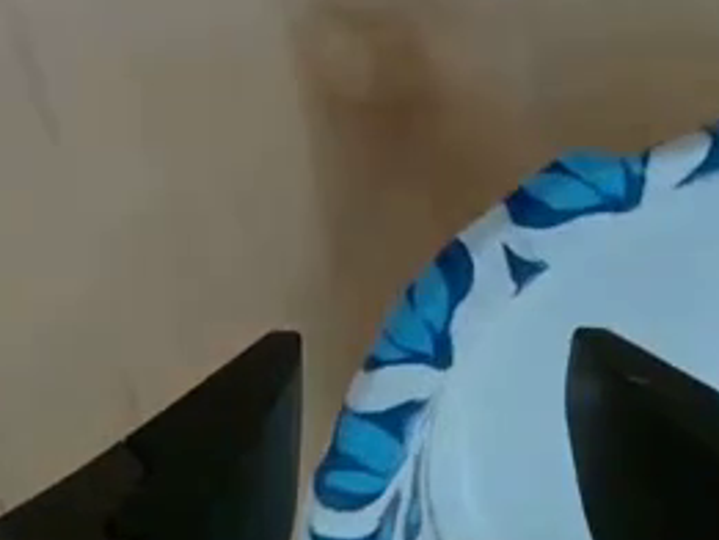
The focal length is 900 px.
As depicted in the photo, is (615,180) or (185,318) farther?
(185,318)

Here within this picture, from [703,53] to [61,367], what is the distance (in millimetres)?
150

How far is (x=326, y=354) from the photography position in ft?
0.650

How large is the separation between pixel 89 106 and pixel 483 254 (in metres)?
0.083

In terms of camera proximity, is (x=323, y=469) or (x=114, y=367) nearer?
(x=323, y=469)

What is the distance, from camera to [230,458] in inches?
2.83

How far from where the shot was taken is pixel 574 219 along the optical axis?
13.8 centimetres

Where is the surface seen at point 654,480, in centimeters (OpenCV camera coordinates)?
(2.6, 1.9, 8.0)

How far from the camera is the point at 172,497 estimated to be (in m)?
0.066

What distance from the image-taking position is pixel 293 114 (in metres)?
0.176

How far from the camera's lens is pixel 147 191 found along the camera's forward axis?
0.179 meters

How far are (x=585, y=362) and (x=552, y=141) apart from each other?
96 mm

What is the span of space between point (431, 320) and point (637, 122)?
7.3cm

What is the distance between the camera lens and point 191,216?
18.2 cm

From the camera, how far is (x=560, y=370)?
0.659ft

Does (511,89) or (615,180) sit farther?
(511,89)

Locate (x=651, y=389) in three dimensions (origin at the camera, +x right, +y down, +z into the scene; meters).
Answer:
(0.027, 0.011, 0.084)

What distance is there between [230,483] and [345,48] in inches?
4.63

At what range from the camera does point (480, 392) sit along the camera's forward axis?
0.200m

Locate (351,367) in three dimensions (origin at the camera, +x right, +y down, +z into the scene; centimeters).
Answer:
(-0.2, 2.1, 20.0)

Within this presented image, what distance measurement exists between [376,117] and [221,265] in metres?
0.045
